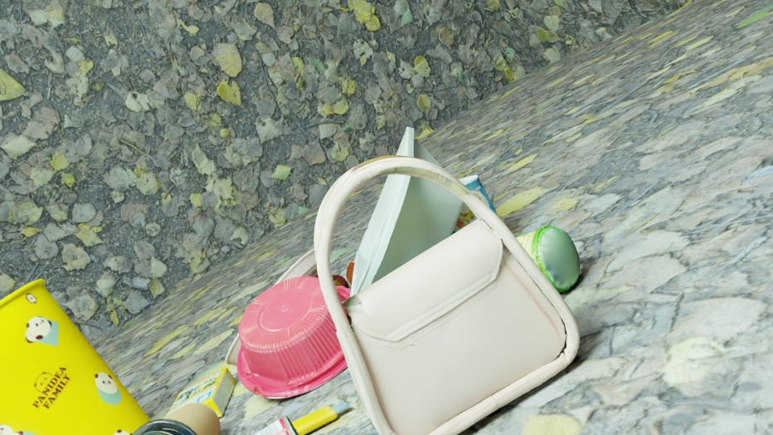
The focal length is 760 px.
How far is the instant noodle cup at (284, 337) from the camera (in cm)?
100.5
